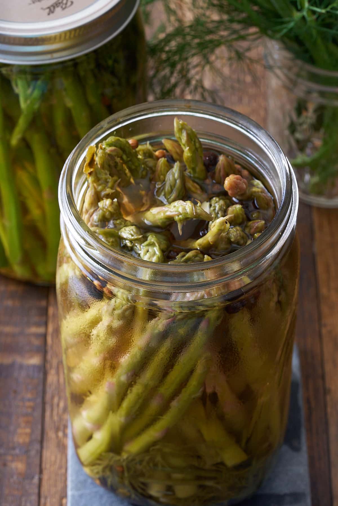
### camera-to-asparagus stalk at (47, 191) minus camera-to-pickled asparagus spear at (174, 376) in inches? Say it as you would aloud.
Four inches.

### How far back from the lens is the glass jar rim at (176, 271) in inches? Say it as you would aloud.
Thirteen inches.

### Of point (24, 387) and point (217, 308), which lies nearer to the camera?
Point (217, 308).

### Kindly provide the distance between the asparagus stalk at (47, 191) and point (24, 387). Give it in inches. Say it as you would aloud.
Four inches.

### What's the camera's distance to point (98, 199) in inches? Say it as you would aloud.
Fifteen inches.

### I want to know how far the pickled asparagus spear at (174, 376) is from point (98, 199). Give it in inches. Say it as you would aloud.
Three inches.

